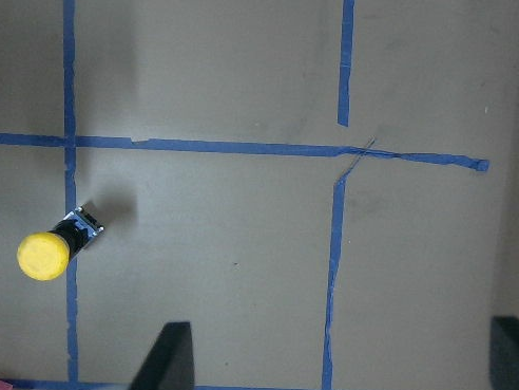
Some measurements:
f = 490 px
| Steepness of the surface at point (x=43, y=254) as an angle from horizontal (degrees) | 6° |
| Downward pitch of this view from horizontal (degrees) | 77° |
